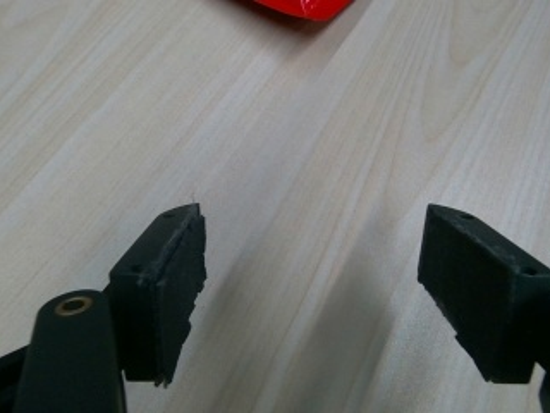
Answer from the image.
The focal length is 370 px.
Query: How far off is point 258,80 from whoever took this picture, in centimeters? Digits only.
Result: 15.4
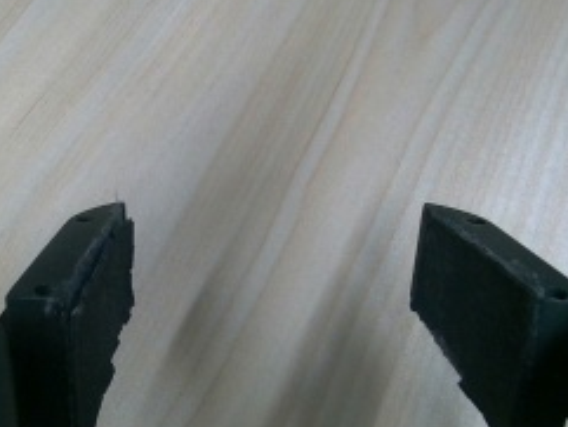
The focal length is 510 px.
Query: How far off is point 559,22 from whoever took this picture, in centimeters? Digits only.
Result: 16.2
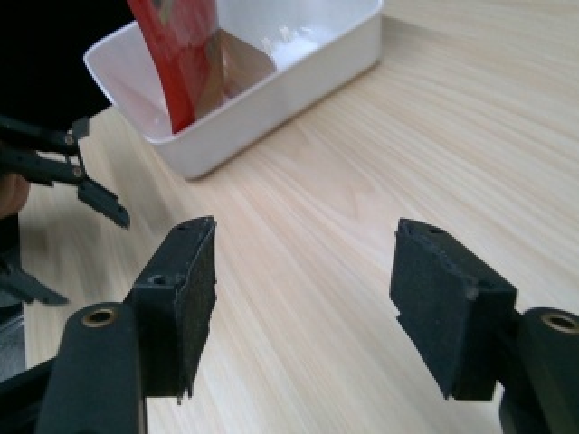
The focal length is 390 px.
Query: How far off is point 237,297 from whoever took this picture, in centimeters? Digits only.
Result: 24.4
